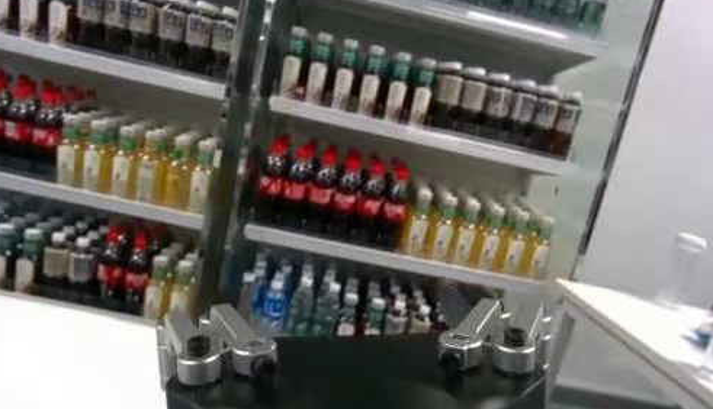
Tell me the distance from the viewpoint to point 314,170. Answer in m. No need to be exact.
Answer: Roughly 1.4 meters
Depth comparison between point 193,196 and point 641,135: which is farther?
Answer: Point 641,135
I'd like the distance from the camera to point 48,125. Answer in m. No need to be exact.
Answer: Roughly 1.3 meters
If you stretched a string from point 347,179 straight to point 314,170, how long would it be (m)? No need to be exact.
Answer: Roughly 0.1 meters
